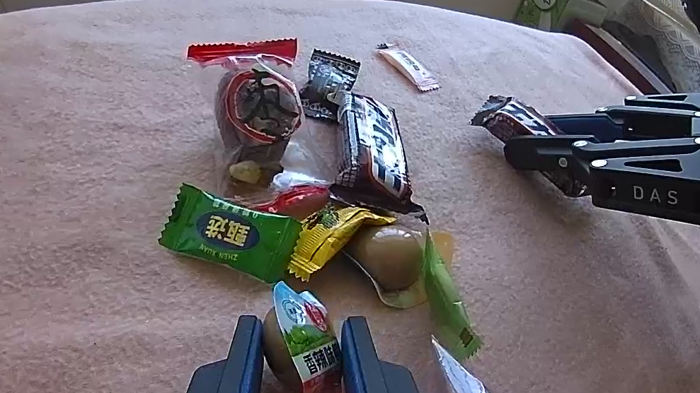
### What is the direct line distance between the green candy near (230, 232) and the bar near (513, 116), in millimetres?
about 160 mm

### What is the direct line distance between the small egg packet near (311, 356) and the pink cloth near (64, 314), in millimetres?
about 82 mm

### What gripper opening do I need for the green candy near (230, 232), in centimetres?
about 2.2 cm

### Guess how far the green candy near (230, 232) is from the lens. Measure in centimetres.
about 14.8 cm

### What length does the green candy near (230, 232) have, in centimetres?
about 4.6 cm

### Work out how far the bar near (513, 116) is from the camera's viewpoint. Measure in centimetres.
about 20.8 cm

